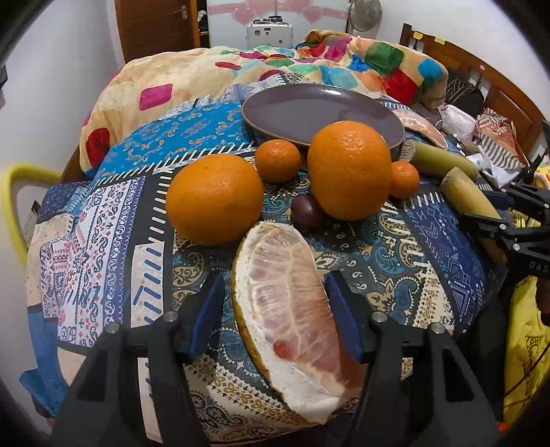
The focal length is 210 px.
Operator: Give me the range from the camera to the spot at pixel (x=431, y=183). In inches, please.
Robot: I'd estimate 7.0 inches.
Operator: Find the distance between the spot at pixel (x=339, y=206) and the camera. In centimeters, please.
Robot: About 12.1 centimeters.
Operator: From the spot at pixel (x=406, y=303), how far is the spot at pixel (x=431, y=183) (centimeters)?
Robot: 14.3 centimeters
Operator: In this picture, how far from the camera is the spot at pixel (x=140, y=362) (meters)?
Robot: 0.084 meters from the camera.
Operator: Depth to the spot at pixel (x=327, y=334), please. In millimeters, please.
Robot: About 89 millimeters from the camera.
